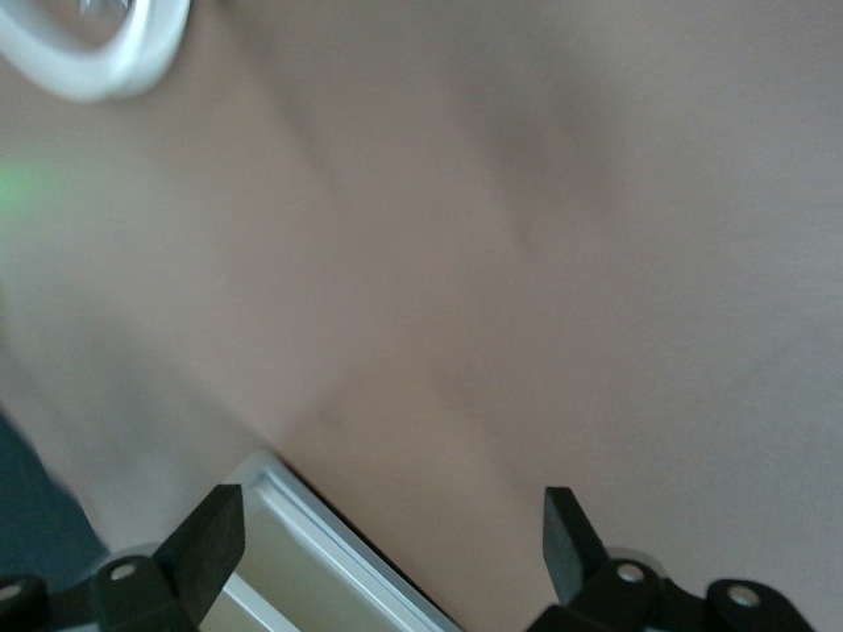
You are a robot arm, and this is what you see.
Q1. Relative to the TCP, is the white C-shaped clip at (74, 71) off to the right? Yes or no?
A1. No

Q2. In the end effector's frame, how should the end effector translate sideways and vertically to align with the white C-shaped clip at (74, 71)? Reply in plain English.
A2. The alignment correction needed for the white C-shaped clip at (74, 71) in the end effector's frame is 0.192 m to the left and 0.194 m up.

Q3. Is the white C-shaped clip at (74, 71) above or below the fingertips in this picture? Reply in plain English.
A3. The white C-shaped clip at (74, 71) appears above the fingertips in the picture.

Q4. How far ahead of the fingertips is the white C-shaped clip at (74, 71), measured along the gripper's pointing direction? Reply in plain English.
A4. The white C-shaped clip at (74, 71) is 0.144 m ahead.

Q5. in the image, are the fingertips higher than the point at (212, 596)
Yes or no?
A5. Yes.

